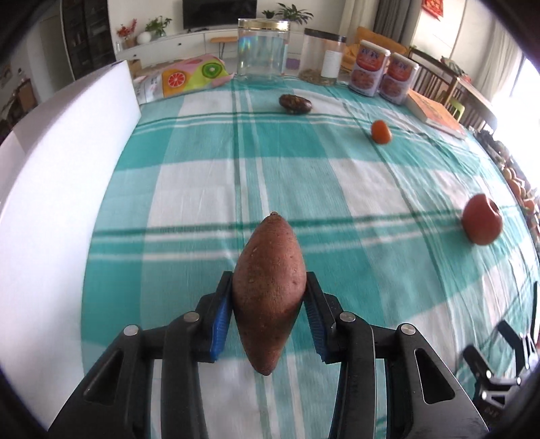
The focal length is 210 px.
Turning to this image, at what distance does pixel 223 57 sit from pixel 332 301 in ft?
8.726

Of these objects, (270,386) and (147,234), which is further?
(147,234)

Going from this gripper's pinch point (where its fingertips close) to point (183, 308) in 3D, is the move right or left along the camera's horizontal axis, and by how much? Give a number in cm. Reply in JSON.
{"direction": "left", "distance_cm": 5.6}

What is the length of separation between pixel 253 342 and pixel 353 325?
4.6cm

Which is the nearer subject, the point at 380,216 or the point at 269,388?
the point at 269,388

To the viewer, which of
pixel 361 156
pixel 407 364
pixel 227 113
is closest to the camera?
pixel 407 364

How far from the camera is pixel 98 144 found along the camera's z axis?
0.481 ft

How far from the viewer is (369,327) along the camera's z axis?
6.6 cm

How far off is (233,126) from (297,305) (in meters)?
0.212

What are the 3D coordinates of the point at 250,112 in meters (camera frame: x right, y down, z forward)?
(-0.022, -0.149, 0.251)

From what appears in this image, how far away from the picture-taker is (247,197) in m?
0.175

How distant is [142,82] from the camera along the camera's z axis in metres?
0.256

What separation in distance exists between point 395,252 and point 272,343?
0.135 meters

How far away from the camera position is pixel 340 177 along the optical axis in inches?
7.77

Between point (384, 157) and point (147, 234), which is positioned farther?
point (384, 157)

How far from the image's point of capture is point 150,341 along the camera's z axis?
63 mm

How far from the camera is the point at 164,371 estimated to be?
1.80 inches

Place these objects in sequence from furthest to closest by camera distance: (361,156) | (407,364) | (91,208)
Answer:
(361,156) > (91,208) > (407,364)

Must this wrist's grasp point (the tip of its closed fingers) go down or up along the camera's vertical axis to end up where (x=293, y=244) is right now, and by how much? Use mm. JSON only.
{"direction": "up", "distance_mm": 24}

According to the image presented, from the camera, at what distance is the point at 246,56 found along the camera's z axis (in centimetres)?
27.5

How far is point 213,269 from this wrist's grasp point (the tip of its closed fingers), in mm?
39

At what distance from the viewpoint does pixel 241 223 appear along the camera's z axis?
16.2 cm

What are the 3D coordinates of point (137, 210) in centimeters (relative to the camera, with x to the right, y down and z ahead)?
(-11.5, -1.1, 16.0)

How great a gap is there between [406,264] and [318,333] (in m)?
0.128

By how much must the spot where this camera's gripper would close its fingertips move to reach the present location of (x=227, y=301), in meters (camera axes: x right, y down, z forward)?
(-0.018, 0.002, -0.038)

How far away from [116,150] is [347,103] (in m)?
0.356

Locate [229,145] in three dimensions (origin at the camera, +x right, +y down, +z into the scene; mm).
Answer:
(-40, -84, 210)
